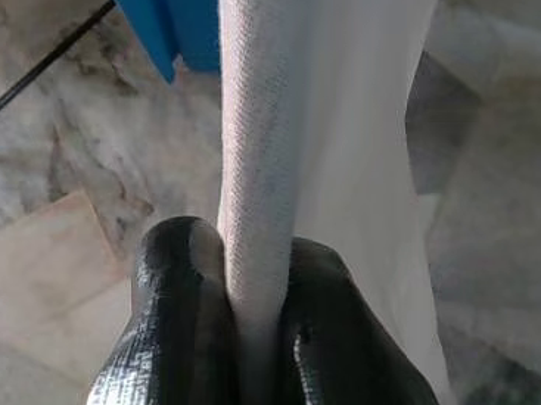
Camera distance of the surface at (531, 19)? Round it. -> 108 cm from the camera.
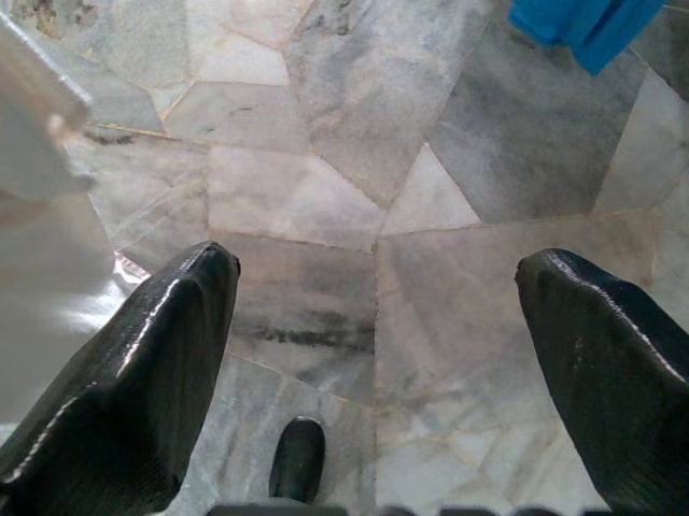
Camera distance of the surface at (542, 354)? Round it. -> 9 cm from the camera.
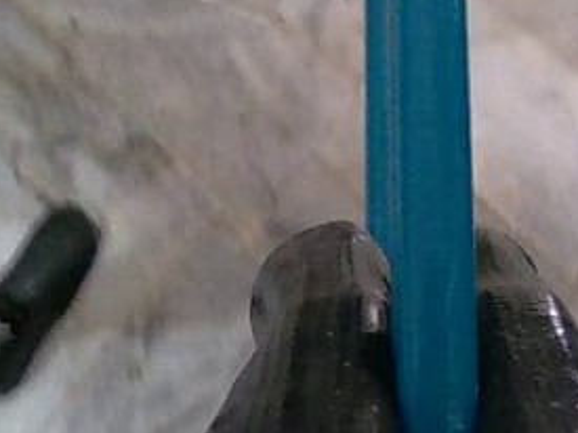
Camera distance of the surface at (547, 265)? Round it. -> 76 cm from the camera.
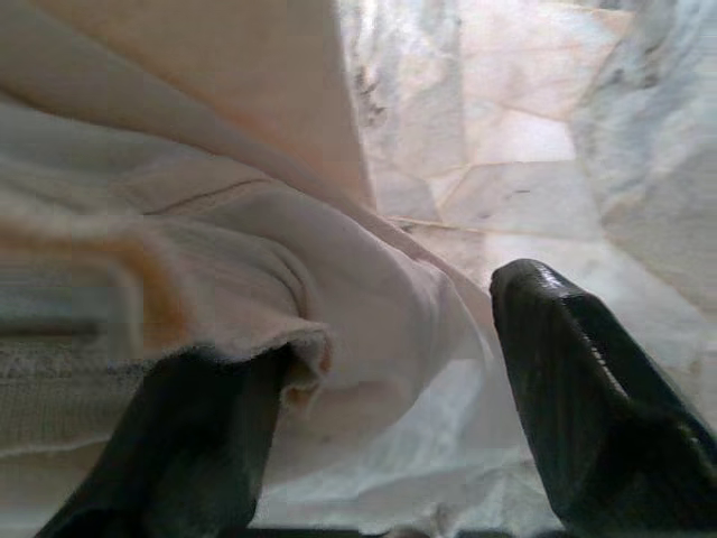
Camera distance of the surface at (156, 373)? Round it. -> 6 cm from the camera.
